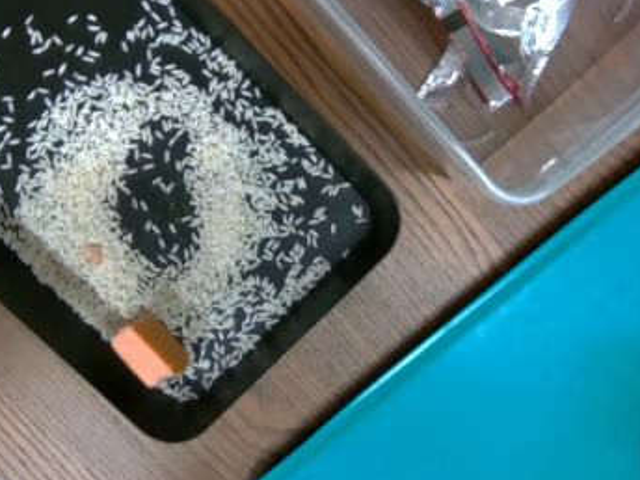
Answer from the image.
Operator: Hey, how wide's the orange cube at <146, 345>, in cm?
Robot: 3.6 cm
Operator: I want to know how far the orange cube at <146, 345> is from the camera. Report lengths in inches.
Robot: 12.7 in
